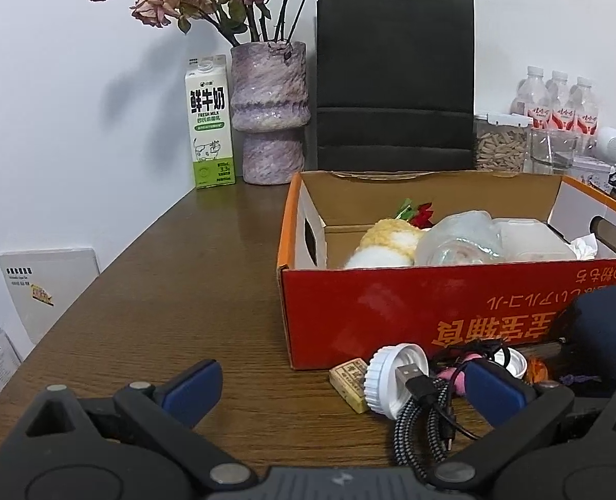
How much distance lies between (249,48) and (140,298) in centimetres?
41.7

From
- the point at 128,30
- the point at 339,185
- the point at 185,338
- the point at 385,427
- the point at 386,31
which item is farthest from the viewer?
the point at 128,30

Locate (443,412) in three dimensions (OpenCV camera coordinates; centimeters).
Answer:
(6.6, 8.0, 16.8)

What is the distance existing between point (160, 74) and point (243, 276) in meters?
0.552

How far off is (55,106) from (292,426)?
2.930 ft

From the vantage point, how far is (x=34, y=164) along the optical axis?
770 millimetres

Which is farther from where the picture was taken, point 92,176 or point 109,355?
point 92,176

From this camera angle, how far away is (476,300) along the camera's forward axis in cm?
20.1

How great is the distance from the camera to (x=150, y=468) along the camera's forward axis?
56 millimetres

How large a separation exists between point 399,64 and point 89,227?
2.528 ft

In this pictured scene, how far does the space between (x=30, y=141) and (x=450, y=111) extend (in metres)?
0.944

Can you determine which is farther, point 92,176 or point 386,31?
point 92,176

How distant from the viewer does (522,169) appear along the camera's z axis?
0.589 metres

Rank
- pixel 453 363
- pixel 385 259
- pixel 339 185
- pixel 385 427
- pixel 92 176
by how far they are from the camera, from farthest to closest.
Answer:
pixel 92 176
pixel 339 185
pixel 385 259
pixel 453 363
pixel 385 427

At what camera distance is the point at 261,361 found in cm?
24.4

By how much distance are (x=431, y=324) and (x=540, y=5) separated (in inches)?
28.76

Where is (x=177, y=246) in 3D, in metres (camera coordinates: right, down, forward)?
(-0.152, -0.005, 0.428)

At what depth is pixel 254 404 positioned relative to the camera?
0.686ft

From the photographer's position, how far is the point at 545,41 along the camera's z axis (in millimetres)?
569

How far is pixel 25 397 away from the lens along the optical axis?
0.678 feet

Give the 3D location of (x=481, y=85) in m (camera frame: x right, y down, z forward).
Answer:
(0.323, -0.319, 0.631)

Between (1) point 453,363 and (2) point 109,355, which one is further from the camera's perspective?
(2) point 109,355

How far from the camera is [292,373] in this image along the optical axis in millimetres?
231
